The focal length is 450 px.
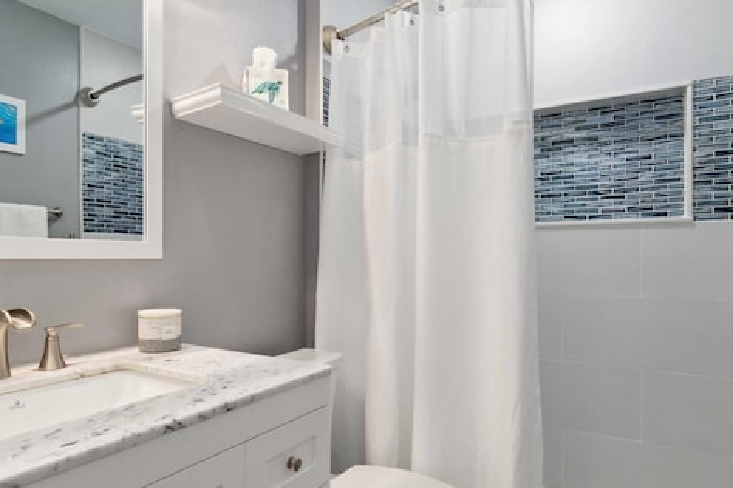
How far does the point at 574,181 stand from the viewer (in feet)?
7.49

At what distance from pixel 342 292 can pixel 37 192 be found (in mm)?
996

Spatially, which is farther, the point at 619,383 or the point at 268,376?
the point at 619,383

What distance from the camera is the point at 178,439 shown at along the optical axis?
67cm

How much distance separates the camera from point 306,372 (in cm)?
93

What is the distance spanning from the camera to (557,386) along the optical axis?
2.20m

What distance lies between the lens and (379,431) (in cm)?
157

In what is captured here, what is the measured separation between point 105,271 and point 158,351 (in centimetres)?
24

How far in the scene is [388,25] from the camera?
5.46 ft

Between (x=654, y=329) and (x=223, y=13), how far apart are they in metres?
2.12

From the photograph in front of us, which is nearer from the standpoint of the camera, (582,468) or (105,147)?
(105,147)

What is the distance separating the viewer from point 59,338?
99 cm

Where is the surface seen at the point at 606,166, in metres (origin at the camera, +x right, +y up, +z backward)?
(1.13, 0.36, -2.23)

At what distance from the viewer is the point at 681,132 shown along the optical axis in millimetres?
2083

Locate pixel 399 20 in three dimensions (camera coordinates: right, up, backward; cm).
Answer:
(11, 77, -165)

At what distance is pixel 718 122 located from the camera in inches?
77.0

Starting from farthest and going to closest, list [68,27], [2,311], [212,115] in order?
[212,115], [68,27], [2,311]

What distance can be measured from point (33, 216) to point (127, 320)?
337 millimetres

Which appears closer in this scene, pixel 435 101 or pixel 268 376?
pixel 268 376

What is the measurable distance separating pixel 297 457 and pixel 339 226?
0.95 meters

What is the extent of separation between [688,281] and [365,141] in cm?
149

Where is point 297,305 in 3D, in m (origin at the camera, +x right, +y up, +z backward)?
(-0.28, -0.25, -1.80)

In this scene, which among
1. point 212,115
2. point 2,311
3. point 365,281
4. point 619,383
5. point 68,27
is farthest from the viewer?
point 619,383
